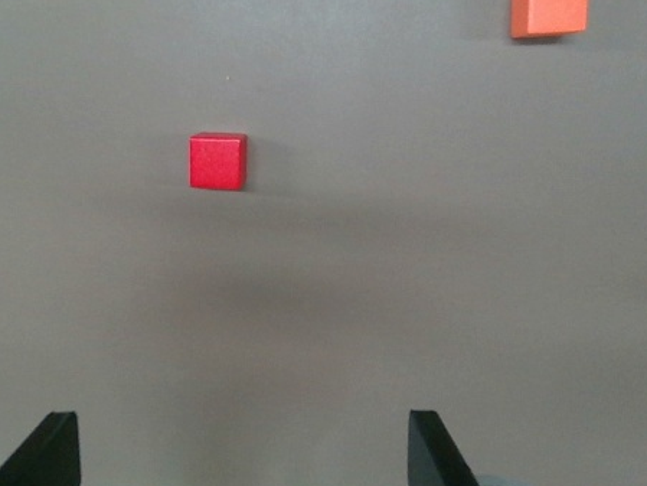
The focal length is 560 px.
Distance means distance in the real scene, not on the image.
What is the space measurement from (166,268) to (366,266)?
0.717 feet

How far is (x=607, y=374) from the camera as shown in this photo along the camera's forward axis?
25.15 inches

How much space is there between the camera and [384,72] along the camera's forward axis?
0.546 metres

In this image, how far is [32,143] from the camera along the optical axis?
1.861ft

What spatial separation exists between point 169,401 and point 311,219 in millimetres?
278

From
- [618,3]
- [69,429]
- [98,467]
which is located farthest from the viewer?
[98,467]

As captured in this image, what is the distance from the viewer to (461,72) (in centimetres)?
54.6

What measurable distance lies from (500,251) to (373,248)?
0.431 feet

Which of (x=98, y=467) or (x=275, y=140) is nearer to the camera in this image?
(x=275, y=140)

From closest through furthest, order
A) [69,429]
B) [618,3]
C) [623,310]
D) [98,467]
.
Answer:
[69,429] < [618,3] < [623,310] < [98,467]

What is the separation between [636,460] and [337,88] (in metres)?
0.535

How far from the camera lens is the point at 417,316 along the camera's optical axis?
0.621 meters

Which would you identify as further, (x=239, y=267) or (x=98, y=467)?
(x=98, y=467)

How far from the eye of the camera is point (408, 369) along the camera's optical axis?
640 mm

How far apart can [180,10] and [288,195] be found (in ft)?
0.701

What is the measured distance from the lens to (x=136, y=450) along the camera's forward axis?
2.215 feet

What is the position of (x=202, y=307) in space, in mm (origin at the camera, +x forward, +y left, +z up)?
(620, 136, -72)

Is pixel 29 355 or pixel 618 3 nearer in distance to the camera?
pixel 618 3

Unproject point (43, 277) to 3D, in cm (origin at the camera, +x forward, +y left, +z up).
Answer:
(61.1, 31.7, -3.9)

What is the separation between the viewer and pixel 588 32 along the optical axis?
53.6cm

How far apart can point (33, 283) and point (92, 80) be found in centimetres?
24.2

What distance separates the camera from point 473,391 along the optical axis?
64.7 centimetres

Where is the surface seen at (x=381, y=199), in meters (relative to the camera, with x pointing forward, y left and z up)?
(0.584, -0.059, 0.045)
